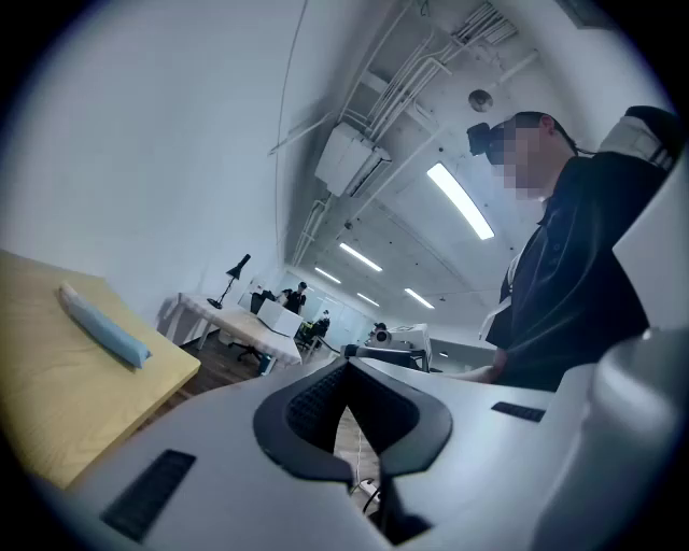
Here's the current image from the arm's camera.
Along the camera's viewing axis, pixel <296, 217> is 411.3 centimeters out.
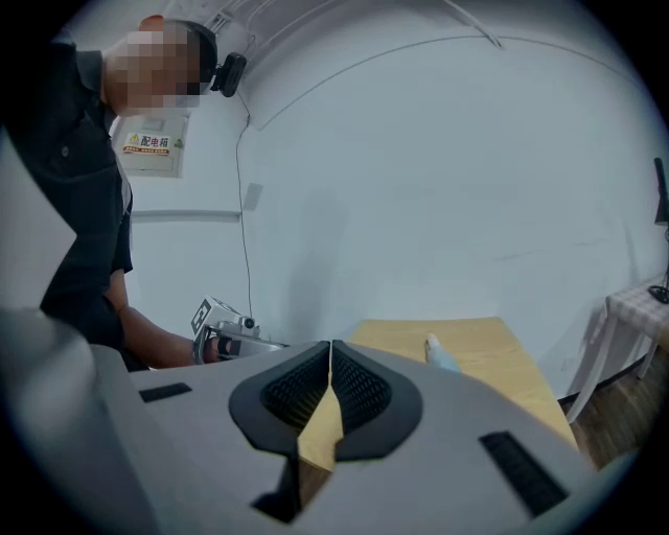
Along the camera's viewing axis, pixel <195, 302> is 69.7 centimeters out.
